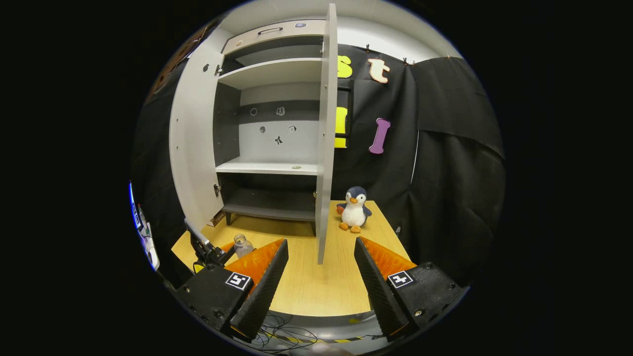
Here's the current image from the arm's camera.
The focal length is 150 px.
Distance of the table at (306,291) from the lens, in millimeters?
approx. 346 millimeters

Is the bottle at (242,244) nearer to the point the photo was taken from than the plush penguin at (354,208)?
yep

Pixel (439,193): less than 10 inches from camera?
nope

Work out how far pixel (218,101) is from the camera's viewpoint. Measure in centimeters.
approx. 41.4 centimeters

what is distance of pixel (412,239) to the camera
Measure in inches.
approx. 41.2 inches

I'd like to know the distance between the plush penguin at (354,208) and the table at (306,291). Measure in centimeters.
approx. 44.9 centimeters

